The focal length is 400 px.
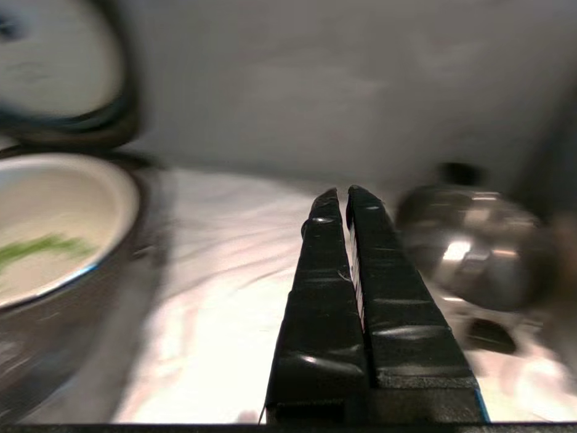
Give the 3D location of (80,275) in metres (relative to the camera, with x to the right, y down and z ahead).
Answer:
(-0.188, 0.053, 0.373)

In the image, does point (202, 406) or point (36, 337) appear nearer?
point (36, 337)

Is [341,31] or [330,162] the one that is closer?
[341,31]

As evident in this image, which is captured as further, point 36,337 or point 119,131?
point 119,131

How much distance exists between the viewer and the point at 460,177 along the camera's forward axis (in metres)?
0.624

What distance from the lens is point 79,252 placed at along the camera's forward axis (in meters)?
0.496

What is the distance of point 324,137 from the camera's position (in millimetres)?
727

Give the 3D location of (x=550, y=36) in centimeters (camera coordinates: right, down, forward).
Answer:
(38.4, -26.5, 54.9)

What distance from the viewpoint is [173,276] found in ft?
1.837

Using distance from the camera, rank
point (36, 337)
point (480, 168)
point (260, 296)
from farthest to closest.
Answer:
point (480, 168) > point (260, 296) > point (36, 337)

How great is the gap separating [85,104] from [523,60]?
24.05 inches

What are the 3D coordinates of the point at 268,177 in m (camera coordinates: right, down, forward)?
(-0.034, -0.070, 0.718)

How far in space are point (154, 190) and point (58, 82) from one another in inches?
5.87

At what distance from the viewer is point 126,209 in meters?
0.445

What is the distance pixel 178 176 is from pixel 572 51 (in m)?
0.660

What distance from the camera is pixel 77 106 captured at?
1.520 feet

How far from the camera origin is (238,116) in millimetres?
701

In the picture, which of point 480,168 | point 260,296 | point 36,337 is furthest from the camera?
point 480,168

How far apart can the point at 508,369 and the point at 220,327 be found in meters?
0.384

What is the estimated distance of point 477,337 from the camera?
0.430 metres

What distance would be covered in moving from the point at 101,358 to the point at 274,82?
18.68 inches

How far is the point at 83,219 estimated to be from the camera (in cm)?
52.0

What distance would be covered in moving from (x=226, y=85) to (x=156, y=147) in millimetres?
205
